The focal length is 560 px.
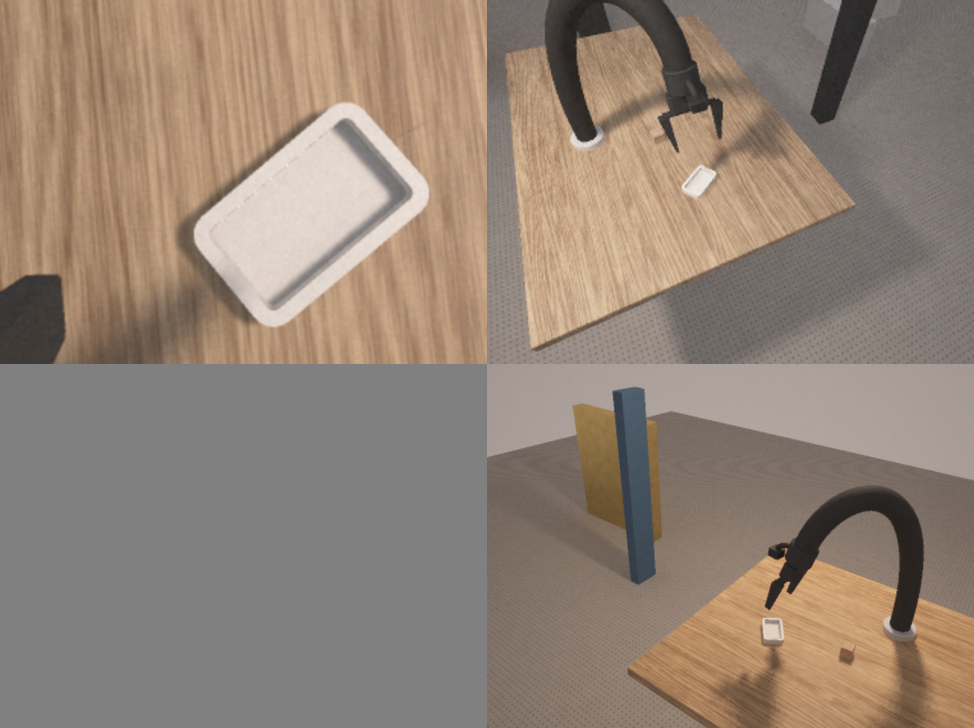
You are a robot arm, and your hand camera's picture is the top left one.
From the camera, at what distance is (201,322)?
0.254m

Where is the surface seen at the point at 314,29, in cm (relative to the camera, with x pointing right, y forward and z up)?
(3.2, 25.3, 6.9)

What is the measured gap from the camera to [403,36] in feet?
0.821

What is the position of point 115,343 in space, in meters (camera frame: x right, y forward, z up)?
(-0.058, 0.256, -0.073)

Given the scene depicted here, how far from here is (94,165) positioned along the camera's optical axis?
0.845 ft

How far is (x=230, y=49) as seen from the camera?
0.255 metres

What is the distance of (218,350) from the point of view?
25.3cm

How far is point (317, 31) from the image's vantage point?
0.828 feet

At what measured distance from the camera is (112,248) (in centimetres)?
25.7

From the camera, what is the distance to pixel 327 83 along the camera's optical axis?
25.2cm

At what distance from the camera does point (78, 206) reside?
25.8 centimetres
